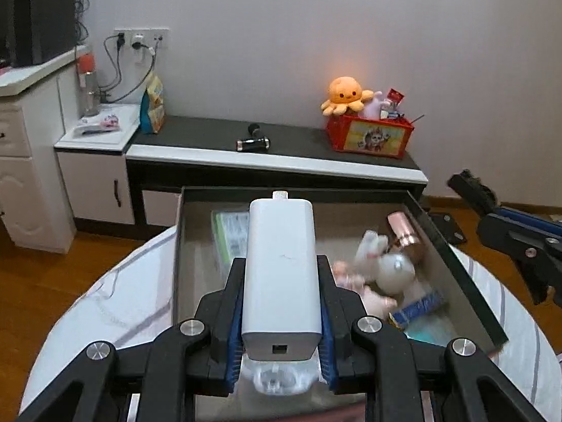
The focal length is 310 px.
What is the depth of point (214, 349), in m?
0.073
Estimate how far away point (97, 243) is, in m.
1.171
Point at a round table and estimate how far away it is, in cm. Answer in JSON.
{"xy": [116, 299], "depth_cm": 25.5}
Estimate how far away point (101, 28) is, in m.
1.065
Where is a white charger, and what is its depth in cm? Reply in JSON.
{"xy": [282, 258], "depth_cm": 9.5}
